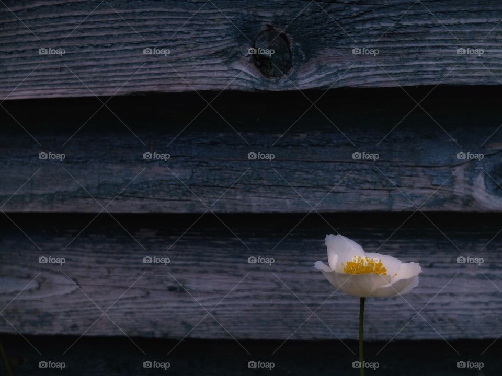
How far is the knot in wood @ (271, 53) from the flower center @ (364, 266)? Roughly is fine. Roughly 17 centimetres.
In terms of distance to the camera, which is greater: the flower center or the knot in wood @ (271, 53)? The knot in wood is the more distant one.
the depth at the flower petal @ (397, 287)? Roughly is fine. Depth: 40 centimetres.
